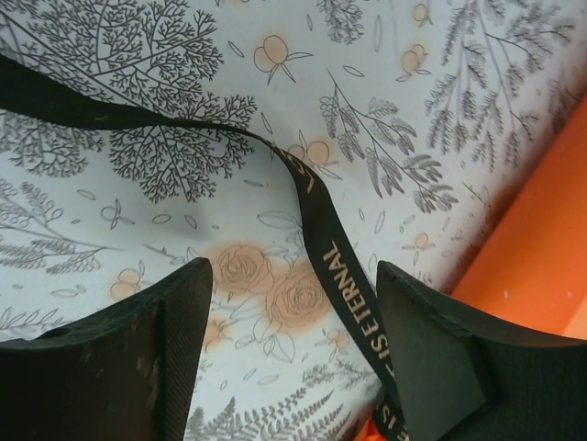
**how far is the ribbon near (326, 249) from the spot at pixel (490, 263) in real life
Answer in millimetres.**
99 millimeters

**camera-to-spot at pixel (490, 263) minus camera-to-spot at pixel (183, 66) (millimetres)?**
71 millimeters

**what's the gap in depth from the spot at pixel (288, 136) to the spot at pixel (266, 285)
Answer in millimetres.**
25 millimeters

**Can you tell how far the spot at pixel (195, 271) is from the camera (millimetres)?**
128 millimeters

